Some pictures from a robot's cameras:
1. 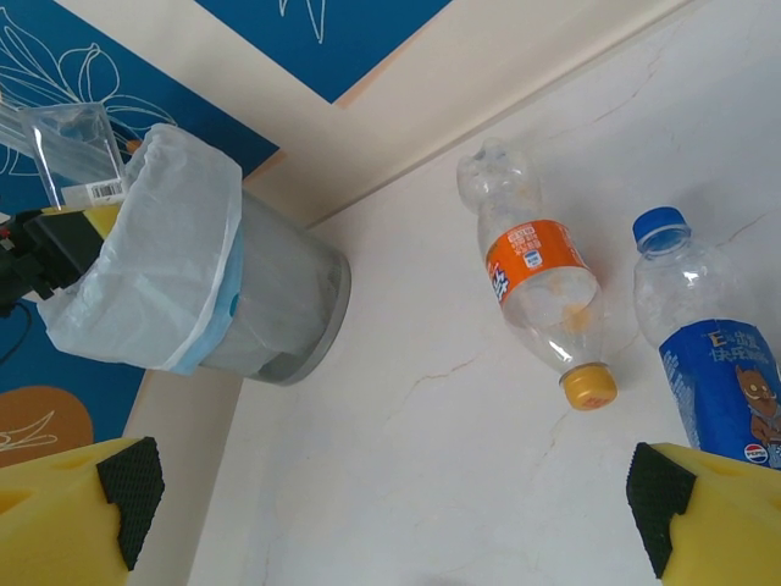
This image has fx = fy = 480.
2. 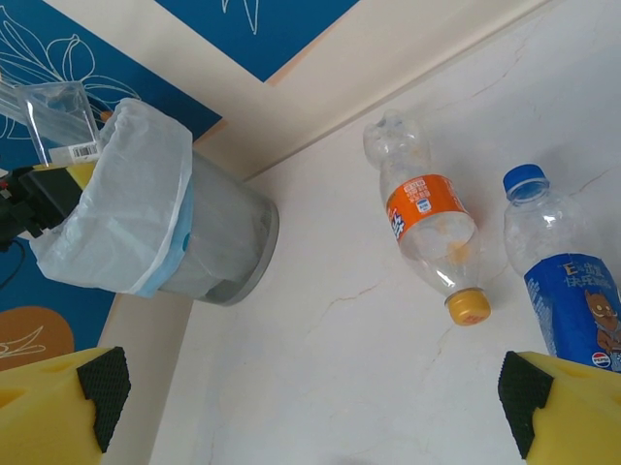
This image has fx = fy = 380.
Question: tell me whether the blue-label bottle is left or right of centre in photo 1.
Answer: right

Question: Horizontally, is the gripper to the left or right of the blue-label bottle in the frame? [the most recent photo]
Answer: left

